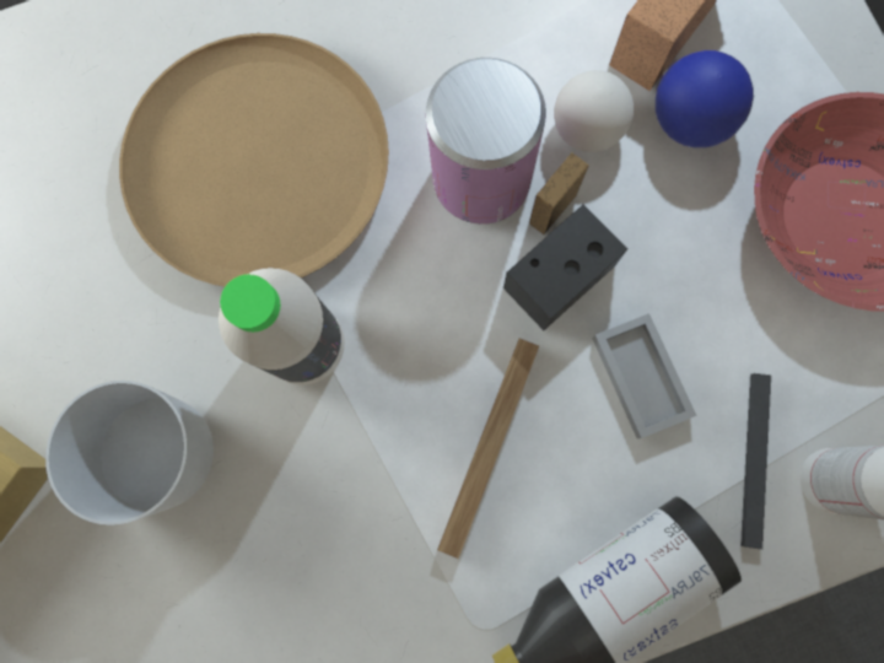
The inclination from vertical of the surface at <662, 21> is 90 degrees.
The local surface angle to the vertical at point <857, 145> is 47 degrees.
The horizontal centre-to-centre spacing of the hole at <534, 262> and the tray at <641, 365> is 10.6 cm.
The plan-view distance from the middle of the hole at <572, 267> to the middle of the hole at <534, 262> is 2.5 cm.
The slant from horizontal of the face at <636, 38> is 90 degrees.
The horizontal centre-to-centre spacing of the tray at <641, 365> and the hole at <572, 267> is 8.7 cm.
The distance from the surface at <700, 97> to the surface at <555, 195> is 12.0 cm.
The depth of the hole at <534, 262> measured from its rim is 0.7 cm.
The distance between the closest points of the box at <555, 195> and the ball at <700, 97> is 7.2 cm.
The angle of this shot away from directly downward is 11 degrees.
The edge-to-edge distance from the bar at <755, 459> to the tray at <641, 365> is 3.9 cm.
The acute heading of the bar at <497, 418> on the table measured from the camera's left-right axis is 68 degrees.
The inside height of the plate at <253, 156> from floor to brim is 1.3 cm.
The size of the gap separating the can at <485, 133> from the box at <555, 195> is 1.2 cm.
